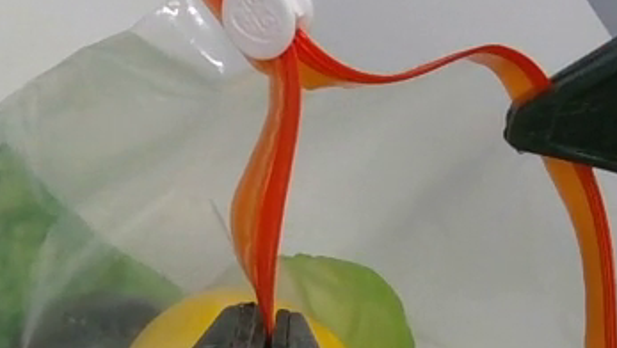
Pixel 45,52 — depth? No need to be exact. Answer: 448 mm.
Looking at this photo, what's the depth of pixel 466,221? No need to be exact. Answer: 557 mm.
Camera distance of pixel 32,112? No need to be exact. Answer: 420 mm.
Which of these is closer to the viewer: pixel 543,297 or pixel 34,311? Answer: Pixel 34,311.
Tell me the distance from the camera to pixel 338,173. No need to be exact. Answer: 516 mm.
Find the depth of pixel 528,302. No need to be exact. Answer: 559 mm.
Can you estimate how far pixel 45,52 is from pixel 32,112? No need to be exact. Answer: 46 mm.
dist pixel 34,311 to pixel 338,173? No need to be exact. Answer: 237 mm.
